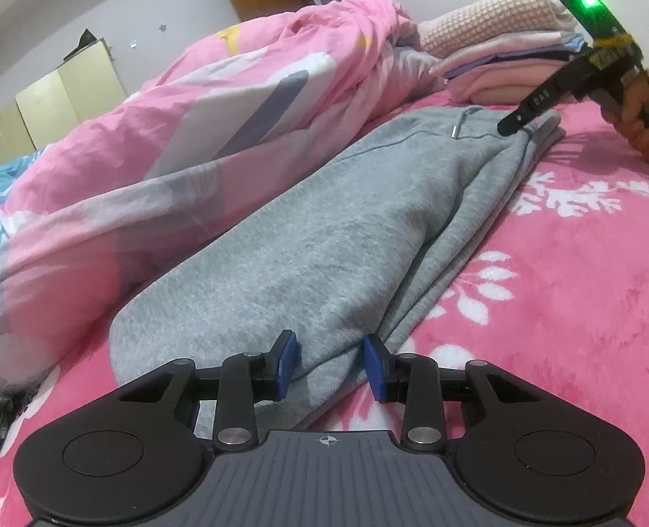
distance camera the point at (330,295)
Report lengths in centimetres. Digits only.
16.4
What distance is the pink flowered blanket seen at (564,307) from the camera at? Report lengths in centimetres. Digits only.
12.7
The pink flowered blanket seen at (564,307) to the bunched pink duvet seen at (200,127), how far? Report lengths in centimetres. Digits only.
41.0
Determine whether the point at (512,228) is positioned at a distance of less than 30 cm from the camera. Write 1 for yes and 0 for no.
1
